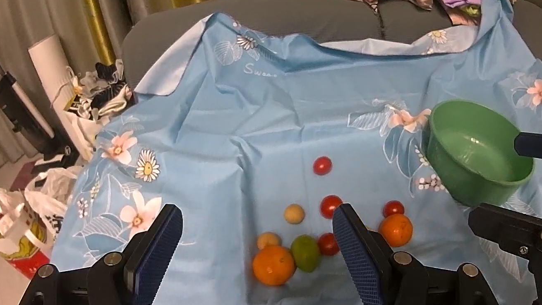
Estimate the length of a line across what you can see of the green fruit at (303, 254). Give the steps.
Physical span ≈ 3.0 cm
Opposite edges: (293, 258), (319, 248)
Span in pixels = √((319 − 293)² + (258 − 248)²) = 28 px
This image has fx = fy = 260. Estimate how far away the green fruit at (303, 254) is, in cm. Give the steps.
Depth = focal length × physical span ÷ span in pixels = 260 × 3.0 ÷ 28 = 27.9 cm
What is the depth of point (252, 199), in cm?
35.1
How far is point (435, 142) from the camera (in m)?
0.291
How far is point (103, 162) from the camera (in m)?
0.409
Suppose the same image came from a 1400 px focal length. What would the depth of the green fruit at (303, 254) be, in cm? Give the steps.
Depth = focal length × physical span ÷ span in pixels = 1400 × 3.0 ÷ 28 = 150.0 cm
